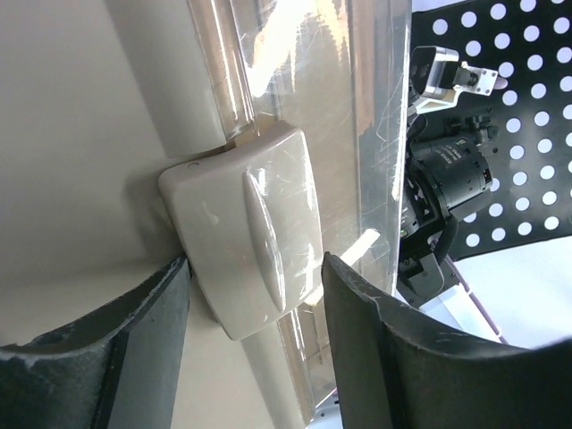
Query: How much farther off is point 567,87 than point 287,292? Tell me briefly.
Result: 45.8 cm.
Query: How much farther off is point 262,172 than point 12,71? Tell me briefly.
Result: 3.2 cm.
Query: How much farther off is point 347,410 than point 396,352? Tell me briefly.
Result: 3.7 cm.
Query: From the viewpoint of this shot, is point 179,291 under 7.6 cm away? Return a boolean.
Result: False
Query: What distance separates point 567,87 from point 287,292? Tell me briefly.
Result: Approximately 66.4 cm.
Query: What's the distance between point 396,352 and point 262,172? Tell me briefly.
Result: ~7.3 cm
